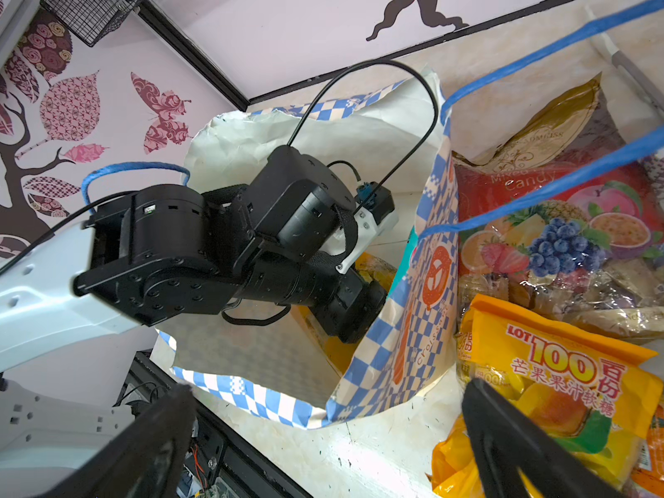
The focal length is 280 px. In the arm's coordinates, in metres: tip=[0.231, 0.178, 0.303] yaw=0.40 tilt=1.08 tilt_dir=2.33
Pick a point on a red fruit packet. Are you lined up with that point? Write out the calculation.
Red fruit packet: at (565, 228)
Going straight down, the gripper lands at: (469, 398)
Gap right in the image ~ 0.125 m
Gap up in the image ~ 0.131 m
Image right, in the arm's axes = (cos(yaw), sin(yaw)) = (cos(0.40), sin(0.40)) = (0.921, 0.389)
Image up, in the arm's axes = (-sin(yaw), cos(yaw)) = (-0.389, 0.921)
Move = gap right * image right + gap up * image up = 0.125 * (0.921, 0.389) + 0.131 * (-0.389, 0.921) = (0.064, 0.169) m
New position = tip + move = (0.231, 0.178) + (0.064, 0.169) = (0.295, 0.347) m
Distance to move = sqrt(0.064**2 + 0.169**2) = 0.181 m
Lined up (within 0.02 m)? 0.181 >= 0.02, so no
